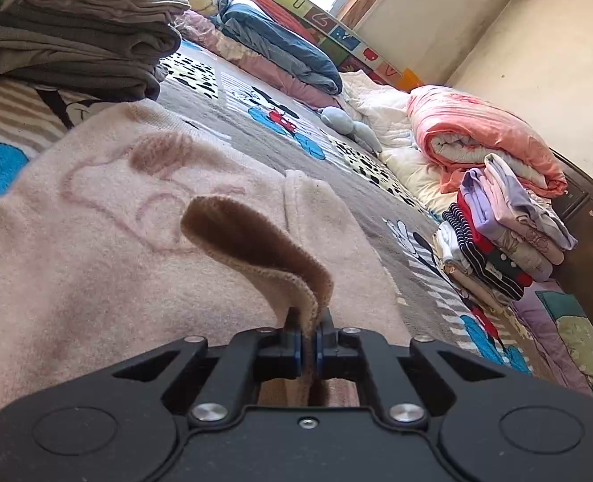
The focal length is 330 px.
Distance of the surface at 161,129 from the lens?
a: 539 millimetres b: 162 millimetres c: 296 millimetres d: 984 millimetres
c
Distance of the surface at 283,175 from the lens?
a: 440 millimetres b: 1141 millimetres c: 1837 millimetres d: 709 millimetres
a
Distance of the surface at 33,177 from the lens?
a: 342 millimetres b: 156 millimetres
b
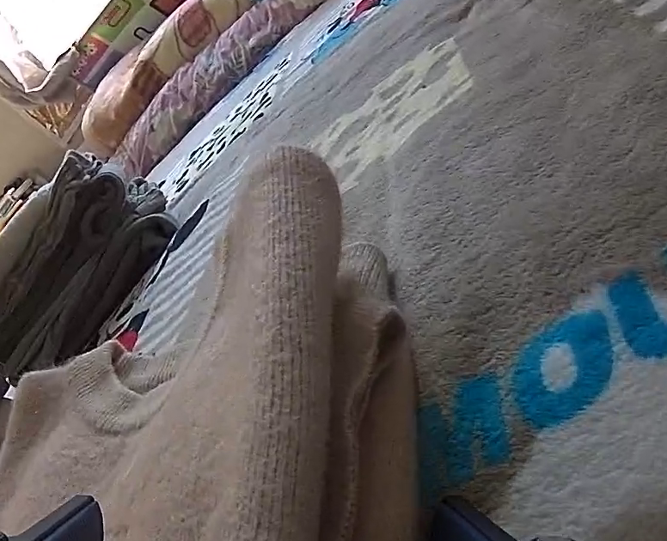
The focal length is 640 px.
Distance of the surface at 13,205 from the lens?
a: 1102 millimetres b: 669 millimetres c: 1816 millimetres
c
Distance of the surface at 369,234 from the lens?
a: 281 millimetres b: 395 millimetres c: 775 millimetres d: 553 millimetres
a
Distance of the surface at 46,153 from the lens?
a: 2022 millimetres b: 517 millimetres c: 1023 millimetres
a
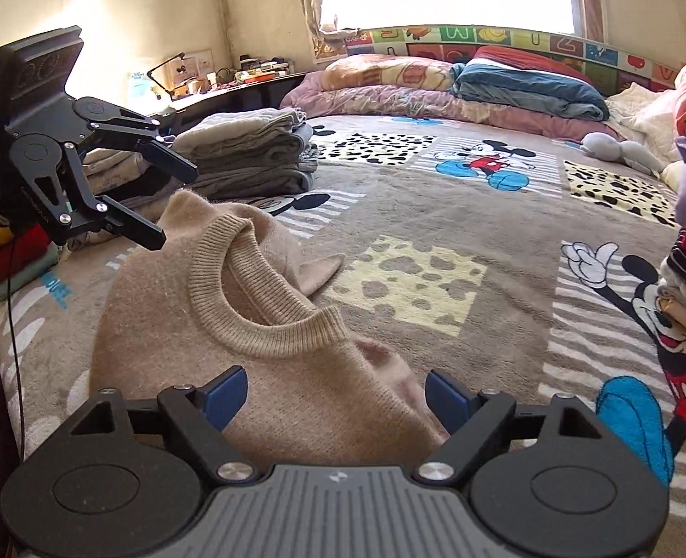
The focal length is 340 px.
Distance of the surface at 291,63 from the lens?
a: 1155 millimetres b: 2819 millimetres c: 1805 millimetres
c
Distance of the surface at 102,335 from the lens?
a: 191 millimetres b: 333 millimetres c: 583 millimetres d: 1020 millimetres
a
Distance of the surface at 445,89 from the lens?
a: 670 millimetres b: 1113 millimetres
b
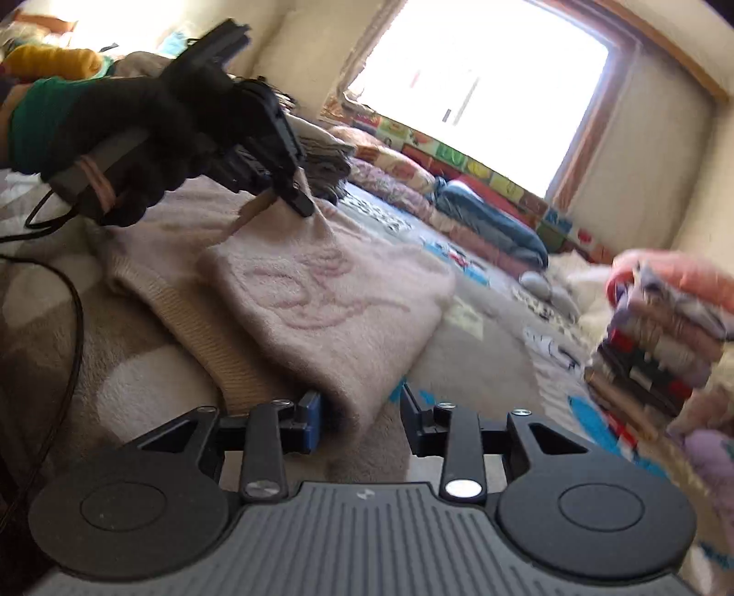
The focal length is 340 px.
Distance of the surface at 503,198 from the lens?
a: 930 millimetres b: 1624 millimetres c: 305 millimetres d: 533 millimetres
b
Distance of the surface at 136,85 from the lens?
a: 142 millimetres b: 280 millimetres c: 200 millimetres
a
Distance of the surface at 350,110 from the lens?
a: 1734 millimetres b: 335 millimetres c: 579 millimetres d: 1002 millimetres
a
